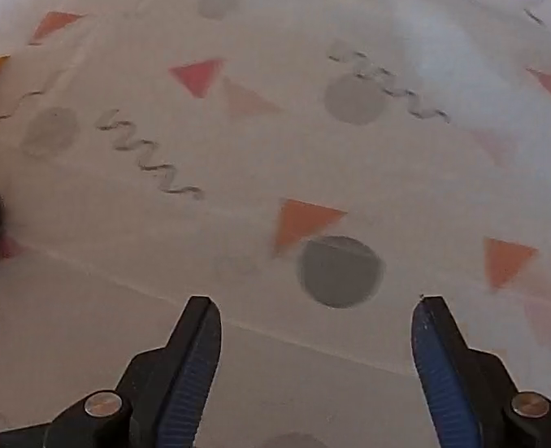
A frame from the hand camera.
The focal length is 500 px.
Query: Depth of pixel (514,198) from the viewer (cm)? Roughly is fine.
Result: roughly 20 cm
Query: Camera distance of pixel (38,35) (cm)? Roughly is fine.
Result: roughly 25 cm
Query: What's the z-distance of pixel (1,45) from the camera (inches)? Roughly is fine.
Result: roughly 10 in
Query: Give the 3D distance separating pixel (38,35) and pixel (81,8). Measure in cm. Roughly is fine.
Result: roughly 3 cm
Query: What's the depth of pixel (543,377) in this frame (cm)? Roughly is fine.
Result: roughly 17 cm
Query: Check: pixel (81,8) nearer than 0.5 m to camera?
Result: yes
